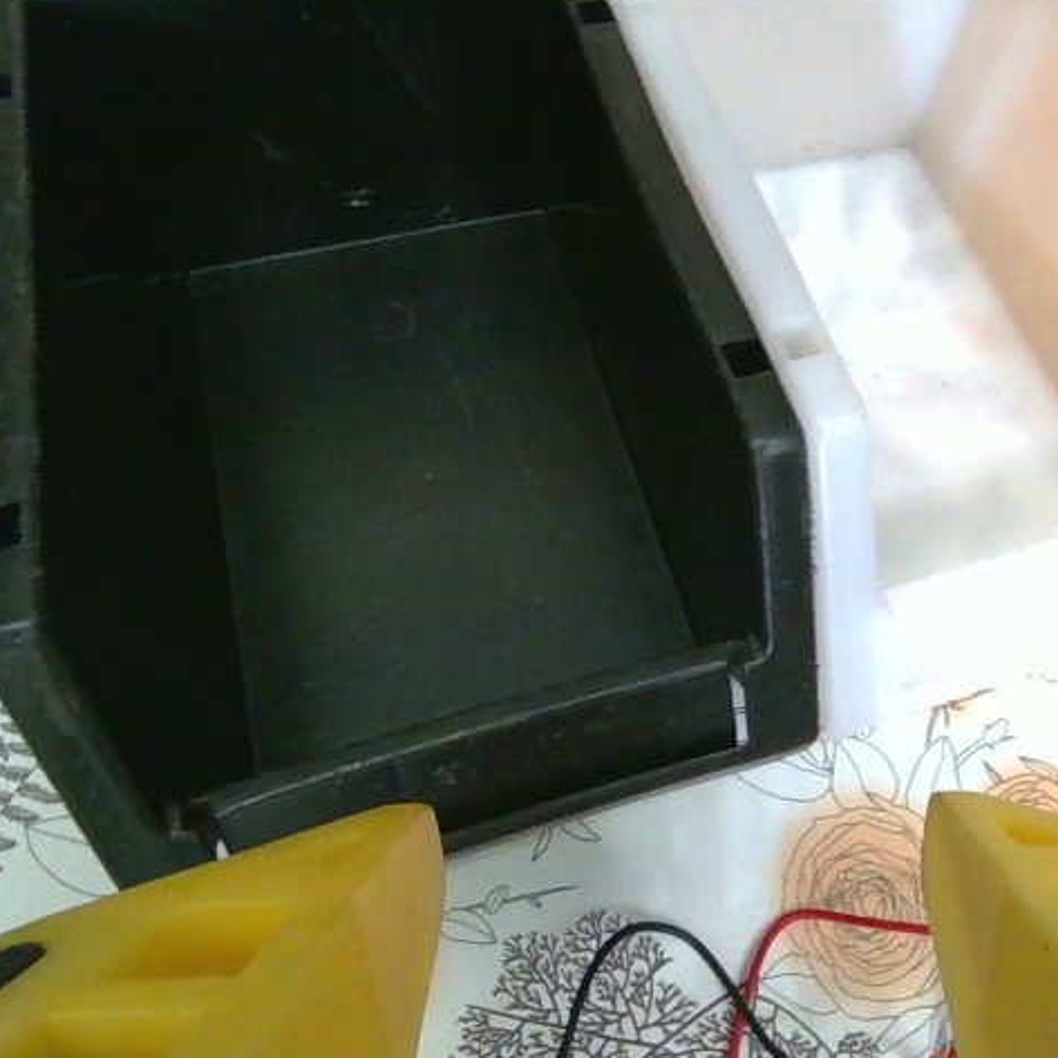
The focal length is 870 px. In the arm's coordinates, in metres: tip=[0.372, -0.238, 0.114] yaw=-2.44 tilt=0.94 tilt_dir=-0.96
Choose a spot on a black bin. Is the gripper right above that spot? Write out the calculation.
Black bin: at (390, 432)
Where the gripper would land: (624, 906)
Error right in the image ≈ -0.060 m
Error up in the image ≈ 0.108 m
Image right, in the arm's axes = (cos(yaw), sin(yaw)) = (cos(-2.44), sin(-2.44)) = (-0.764, -0.645)
Image up, in the arm's axes = (-sin(yaw), cos(yaw)) = (0.645, -0.764)
Move = error right × image right + error up × image up = -0.060 × (-0.764, -0.645) + 0.108 × (0.645, -0.764) = (0.115, -0.044) m
Target = tip + move = (0.372, -0.238) + (0.115, -0.044) = (0.487, -0.282) m
Length of the move = √(0.115² + (-0.044)²) = 0.123 m
Lined up (within 0.02 m)? 0.123 ≥ 0.02, so no
